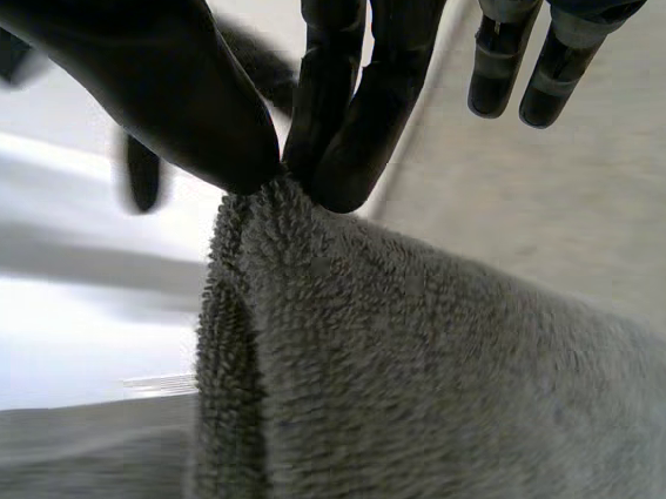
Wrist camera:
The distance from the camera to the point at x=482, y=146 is 83.8 cm.
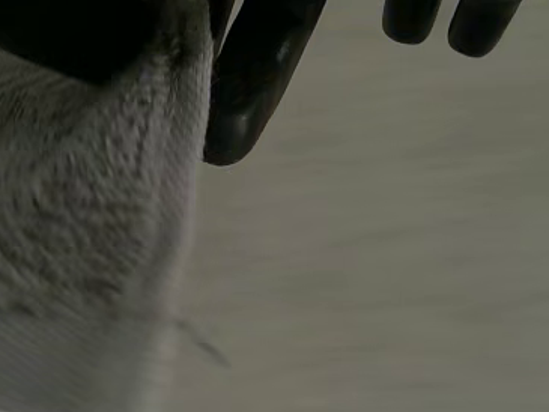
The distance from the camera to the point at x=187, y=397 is 61.4 cm.
